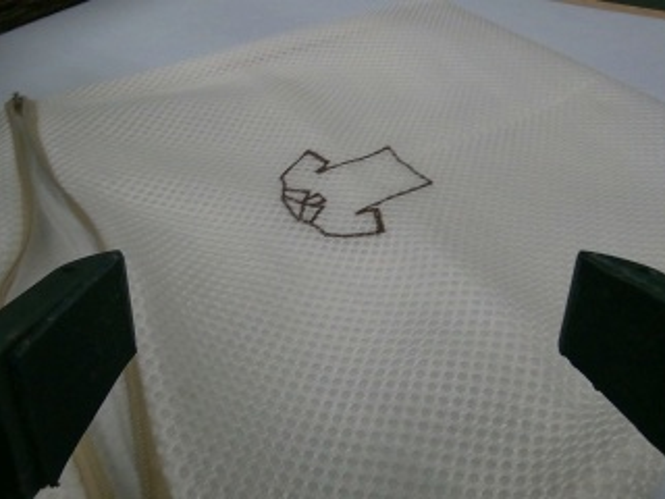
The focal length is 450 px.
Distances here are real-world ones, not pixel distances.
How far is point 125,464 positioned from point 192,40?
28.2cm

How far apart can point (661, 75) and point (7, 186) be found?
384 mm

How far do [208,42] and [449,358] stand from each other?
27.2cm

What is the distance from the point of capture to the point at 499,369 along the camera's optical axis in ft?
0.488

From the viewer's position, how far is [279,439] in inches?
5.16

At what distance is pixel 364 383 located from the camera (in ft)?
0.475

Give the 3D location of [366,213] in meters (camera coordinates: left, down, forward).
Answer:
(-0.014, -0.016, 0.198)

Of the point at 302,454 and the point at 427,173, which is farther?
the point at 427,173

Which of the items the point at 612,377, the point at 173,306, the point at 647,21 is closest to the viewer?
the point at 612,377

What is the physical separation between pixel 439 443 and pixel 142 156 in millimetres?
180

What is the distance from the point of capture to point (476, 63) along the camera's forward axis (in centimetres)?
29.3

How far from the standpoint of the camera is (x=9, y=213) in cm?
18.3

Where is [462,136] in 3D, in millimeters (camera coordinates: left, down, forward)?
(-68, -59, 241)

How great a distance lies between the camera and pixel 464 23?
0.331 metres

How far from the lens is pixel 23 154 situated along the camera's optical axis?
20.8 cm

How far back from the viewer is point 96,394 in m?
0.077

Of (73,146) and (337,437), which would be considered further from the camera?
(73,146)
